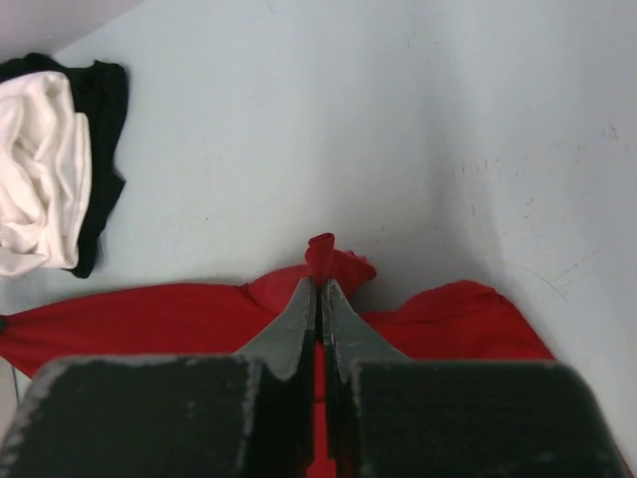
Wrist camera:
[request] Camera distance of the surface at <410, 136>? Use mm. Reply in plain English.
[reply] The depth of the surface at <410, 136> is 285 millimeters.
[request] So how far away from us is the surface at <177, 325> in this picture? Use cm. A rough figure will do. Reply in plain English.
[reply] In this image, the depth of the surface at <177, 325> is roughly 39 centimeters.
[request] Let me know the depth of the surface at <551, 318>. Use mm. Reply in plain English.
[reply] The camera is separated from the surface at <551, 318> by 251 millimeters.
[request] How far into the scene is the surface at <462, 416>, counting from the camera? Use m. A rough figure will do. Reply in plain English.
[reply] The depth of the surface at <462, 416> is 0.03 meters.
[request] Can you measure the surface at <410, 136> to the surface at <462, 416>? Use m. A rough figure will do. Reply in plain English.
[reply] The estimated distance from the surface at <462, 416> to the surface at <410, 136> is 0.28 meters.
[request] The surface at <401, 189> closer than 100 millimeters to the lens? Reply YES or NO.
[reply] NO
